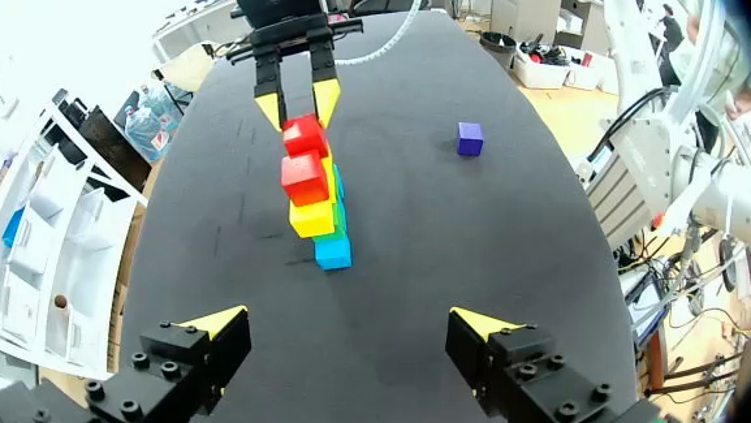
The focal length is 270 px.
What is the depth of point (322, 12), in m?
0.21
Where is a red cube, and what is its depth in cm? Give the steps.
Location: (303, 173)
Edge pixels: (297, 156), (309, 203)
Size in the image = √((309 - 297)² + (203 - 156)²) = 49 px
True size ≈ 3.8 cm
Depth = focal length × true size / size in the image = 270 × 3.8 / 49 = 20.9 cm
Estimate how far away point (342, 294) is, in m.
0.27
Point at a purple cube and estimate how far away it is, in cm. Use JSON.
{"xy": [471, 139], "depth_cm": 30.4}
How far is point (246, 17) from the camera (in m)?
0.20
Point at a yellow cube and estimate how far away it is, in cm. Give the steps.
Location: (313, 219)
Edge pixels: (289, 219), (333, 219)
Size in the image = 333 - 289 = 44 px
True size ≈ 3.5 cm
Depth = focal length × true size / size in the image = 270 × 3.5 / 44 = 21.5 cm
